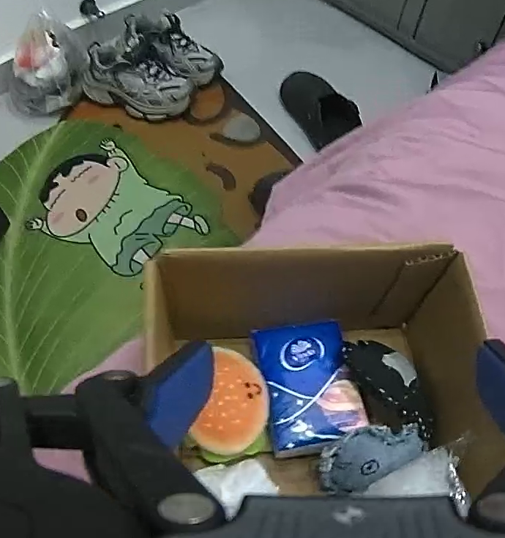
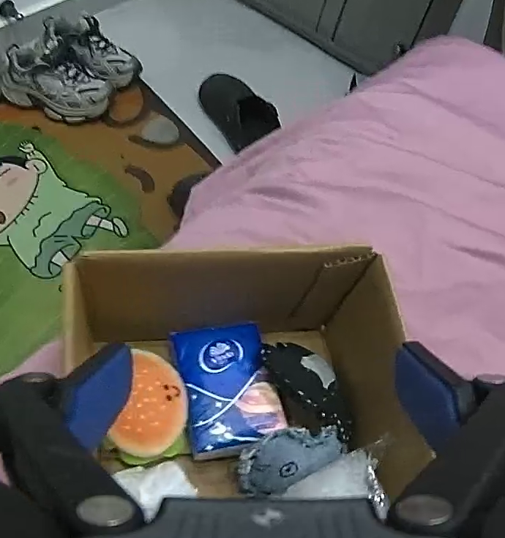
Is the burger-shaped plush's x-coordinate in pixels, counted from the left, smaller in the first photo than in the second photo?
No
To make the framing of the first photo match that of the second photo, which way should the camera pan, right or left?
Right
